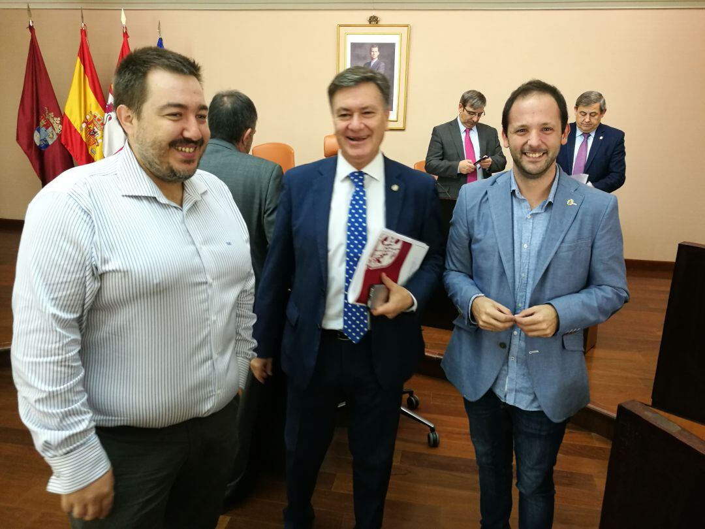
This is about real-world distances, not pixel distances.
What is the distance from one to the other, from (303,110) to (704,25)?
434 cm

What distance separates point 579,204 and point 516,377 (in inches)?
21.5

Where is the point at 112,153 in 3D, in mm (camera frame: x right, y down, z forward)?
(-2553, -1185, 5086)

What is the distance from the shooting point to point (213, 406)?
3.89 feet

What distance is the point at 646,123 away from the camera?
5.21 metres

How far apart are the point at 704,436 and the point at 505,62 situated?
4241 millimetres

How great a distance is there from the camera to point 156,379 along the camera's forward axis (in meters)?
1.06

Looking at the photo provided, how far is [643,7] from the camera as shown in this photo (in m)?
4.97

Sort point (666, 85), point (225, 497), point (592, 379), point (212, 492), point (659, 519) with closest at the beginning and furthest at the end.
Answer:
point (659, 519) < point (212, 492) < point (225, 497) < point (592, 379) < point (666, 85)

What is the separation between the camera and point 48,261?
0.89 m

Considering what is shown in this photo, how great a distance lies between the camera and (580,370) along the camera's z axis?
57.1 inches

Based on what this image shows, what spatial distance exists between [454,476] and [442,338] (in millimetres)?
1542

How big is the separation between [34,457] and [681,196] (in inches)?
246

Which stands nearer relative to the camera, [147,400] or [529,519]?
[147,400]

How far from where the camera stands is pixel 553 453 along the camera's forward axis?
149cm

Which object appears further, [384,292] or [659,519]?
[384,292]

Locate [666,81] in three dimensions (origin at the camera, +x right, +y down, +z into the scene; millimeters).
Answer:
(3344, -1952, 5094)

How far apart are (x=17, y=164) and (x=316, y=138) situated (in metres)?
4.06

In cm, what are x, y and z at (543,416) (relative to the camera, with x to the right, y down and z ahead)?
(58, 46, 144)

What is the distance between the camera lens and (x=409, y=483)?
2244 millimetres

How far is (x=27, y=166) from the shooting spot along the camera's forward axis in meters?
6.35

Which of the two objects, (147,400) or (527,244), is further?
(527,244)

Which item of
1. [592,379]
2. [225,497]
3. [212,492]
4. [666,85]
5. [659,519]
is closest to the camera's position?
[659,519]
